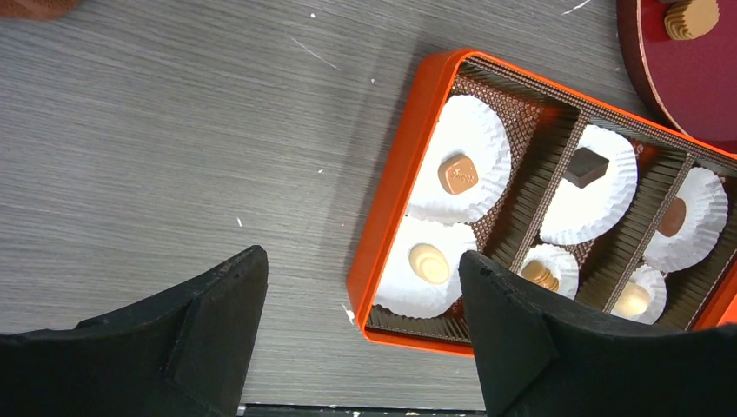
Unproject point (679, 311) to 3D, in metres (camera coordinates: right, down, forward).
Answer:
(0.293, 0.095, 0.350)

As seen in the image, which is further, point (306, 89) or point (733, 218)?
point (733, 218)

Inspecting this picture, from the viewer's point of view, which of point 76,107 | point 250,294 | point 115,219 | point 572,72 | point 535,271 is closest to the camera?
point 250,294

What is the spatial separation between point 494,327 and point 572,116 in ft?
0.668

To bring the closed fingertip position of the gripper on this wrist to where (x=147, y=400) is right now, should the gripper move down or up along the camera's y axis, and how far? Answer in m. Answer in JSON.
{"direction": "down", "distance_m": 0.017}

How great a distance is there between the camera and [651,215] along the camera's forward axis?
0.953 feet

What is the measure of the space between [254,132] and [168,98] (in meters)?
0.056

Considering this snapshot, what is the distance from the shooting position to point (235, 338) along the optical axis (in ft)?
0.368

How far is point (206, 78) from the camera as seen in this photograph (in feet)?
0.780

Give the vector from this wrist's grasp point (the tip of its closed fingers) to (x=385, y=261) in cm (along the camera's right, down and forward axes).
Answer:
(1.3, 1.5, 9.4)

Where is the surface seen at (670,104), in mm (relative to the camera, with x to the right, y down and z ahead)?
(250, -88, 307)

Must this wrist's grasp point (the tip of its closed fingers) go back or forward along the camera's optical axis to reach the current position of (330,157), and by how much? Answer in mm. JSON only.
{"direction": "forward", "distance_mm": 121}

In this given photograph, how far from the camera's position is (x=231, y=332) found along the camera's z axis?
0.109 metres

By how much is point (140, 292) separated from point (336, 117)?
0.193 m

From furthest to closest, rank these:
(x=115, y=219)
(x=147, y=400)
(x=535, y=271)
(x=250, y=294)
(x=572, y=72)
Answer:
(x=535, y=271) > (x=572, y=72) > (x=115, y=219) > (x=250, y=294) > (x=147, y=400)

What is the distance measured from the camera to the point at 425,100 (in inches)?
9.21

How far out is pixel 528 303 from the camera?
8.6 cm

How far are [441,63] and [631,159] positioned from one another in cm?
19.1

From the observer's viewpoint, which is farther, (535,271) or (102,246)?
(535,271)

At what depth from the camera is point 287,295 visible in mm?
300

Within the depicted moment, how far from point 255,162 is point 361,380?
0.219 meters

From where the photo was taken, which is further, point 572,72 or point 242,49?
point 572,72

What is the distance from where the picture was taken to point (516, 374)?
0.091 metres

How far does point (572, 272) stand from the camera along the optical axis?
12.90 inches

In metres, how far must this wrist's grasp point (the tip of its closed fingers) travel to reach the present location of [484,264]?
0.050

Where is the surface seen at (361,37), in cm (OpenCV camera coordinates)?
(-0.5, -11.5, 24.8)

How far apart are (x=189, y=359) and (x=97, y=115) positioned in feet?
0.715
